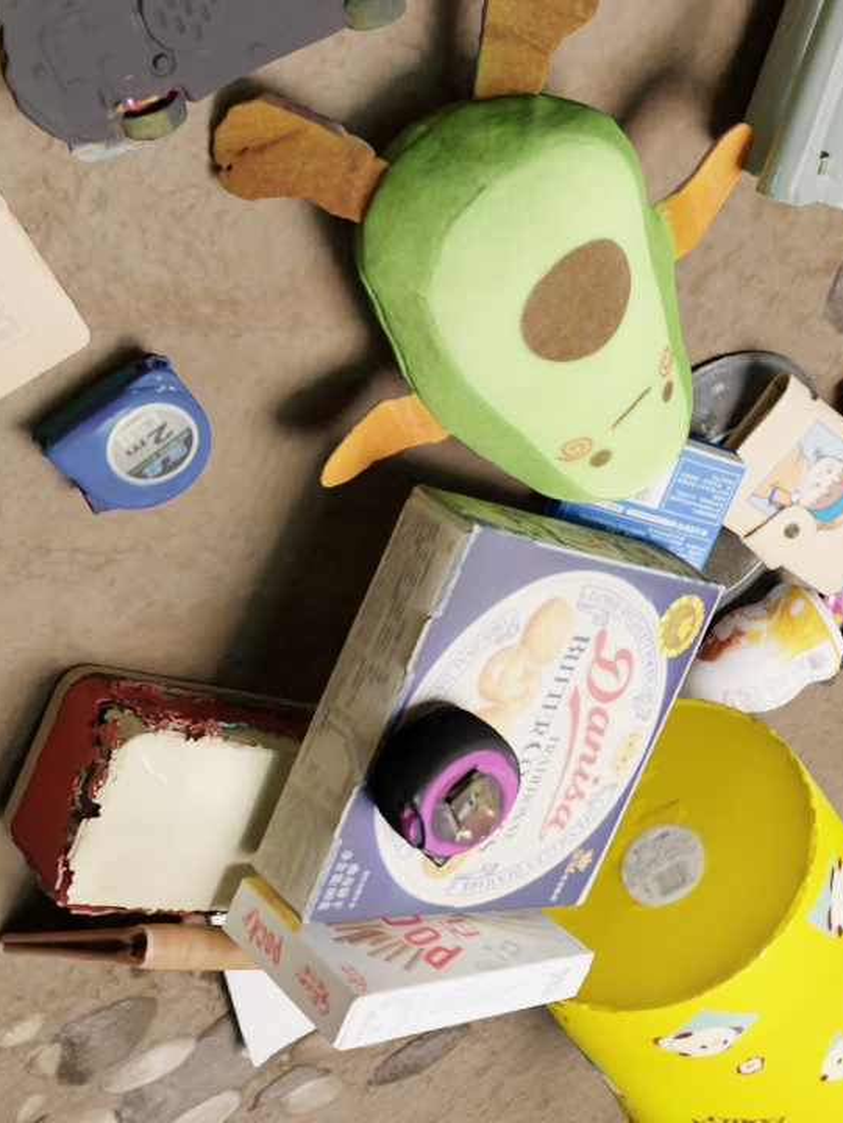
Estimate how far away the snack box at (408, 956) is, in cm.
64.0
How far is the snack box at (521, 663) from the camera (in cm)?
64.3
